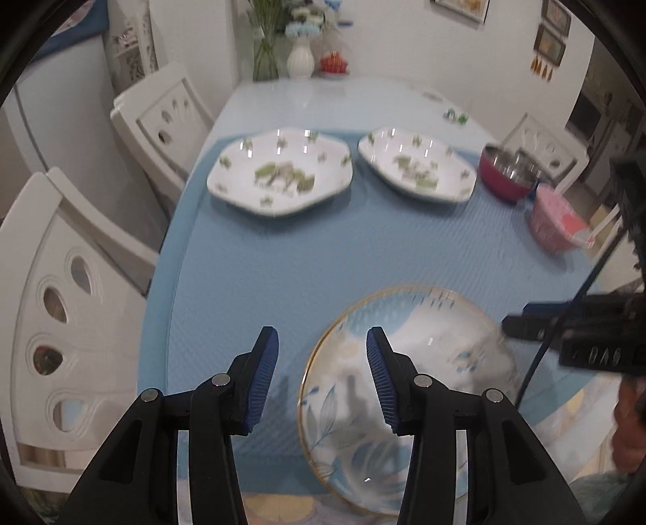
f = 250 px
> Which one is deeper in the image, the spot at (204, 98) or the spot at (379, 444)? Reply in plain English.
The more distant is the spot at (204, 98).
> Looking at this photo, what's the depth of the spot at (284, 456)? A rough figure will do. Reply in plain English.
Roughly 151mm from the viewpoint.
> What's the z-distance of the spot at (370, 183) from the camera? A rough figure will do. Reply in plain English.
Close to 318mm.
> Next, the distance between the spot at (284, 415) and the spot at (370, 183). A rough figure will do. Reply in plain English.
Close to 293mm.
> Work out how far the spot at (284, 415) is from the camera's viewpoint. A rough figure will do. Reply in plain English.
Its depth is about 170mm.
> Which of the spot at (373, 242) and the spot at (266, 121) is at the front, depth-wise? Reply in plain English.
the spot at (373, 242)
